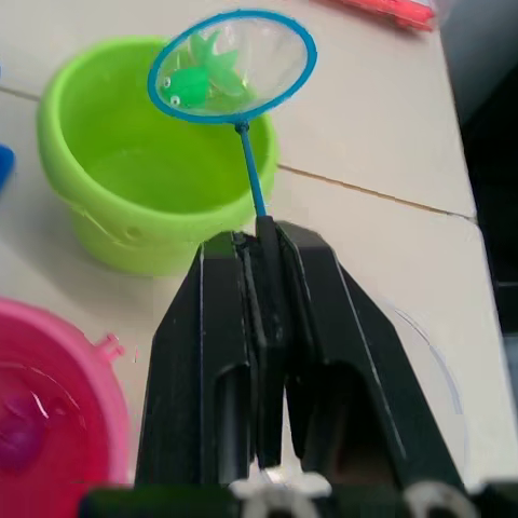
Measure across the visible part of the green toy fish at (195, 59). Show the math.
Physical size ≈ 2.8 cm
Endpoints: (191, 37), (204, 102)
Size in pixels = sqrt((204 - 191)^2 + (102 - 37)^2) = 66 px
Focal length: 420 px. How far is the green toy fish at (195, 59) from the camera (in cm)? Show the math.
Distance from the camera = focal length * physical size / size in pixels = 420 * 2.8 / 66 = 17.8 cm
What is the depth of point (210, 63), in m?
0.185
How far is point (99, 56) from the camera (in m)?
0.205
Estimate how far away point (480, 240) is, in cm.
34.6
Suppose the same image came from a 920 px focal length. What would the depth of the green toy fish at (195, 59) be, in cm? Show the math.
Distance from the camera = focal length * physical size / size in pixels = 920 * 2.8 / 66 = 39.0 cm
